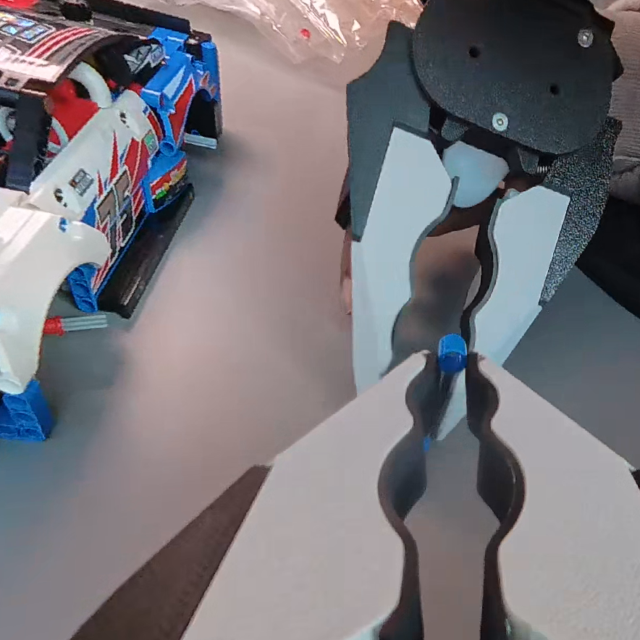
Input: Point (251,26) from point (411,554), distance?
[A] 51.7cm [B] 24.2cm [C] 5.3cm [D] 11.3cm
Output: A
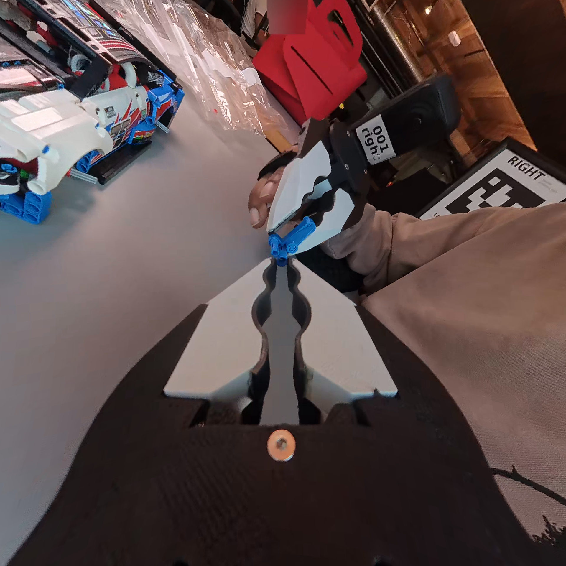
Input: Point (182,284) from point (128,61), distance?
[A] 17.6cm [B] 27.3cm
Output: A
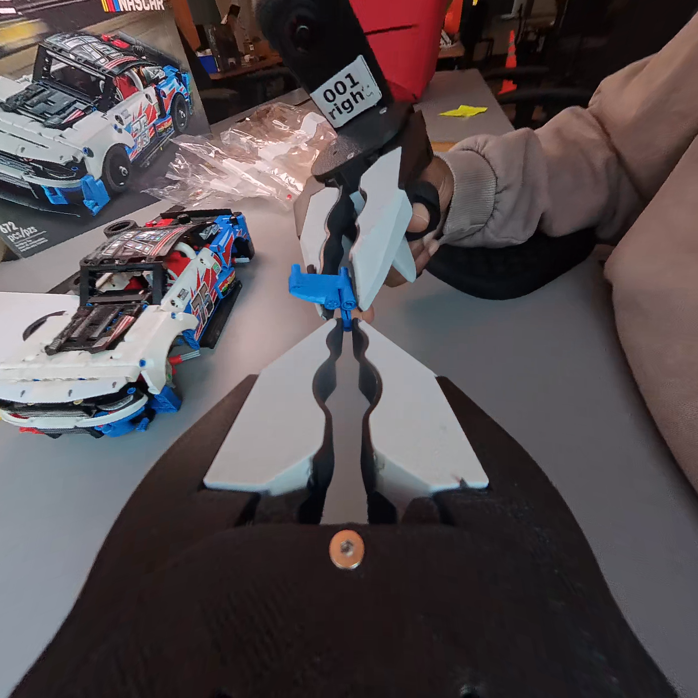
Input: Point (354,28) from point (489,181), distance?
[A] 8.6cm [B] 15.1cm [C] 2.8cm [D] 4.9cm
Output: B
